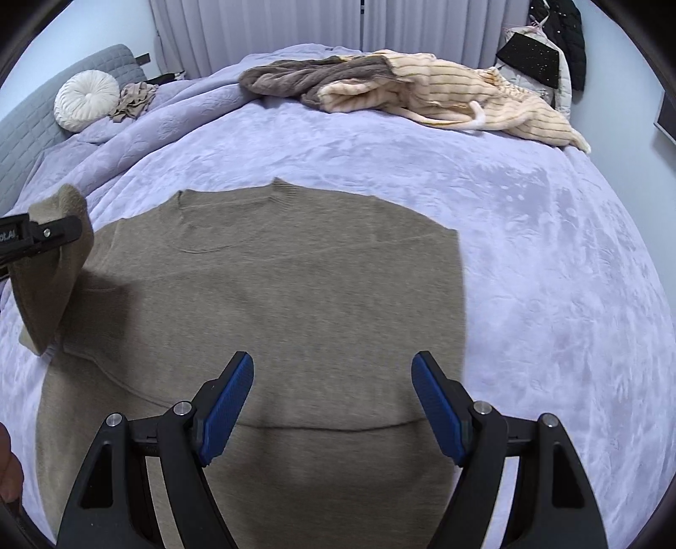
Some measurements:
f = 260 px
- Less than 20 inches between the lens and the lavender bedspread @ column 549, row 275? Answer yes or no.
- Yes.
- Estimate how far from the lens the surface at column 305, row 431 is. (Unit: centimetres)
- 14.4 centimetres.
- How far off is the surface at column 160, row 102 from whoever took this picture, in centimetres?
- 73.6 centimetres.
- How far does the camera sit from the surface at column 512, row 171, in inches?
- 11.0 inches.
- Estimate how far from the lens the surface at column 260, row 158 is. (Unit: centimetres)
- 30.6 centimetres.
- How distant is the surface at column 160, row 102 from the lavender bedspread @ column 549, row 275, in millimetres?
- 1382 millimetres.
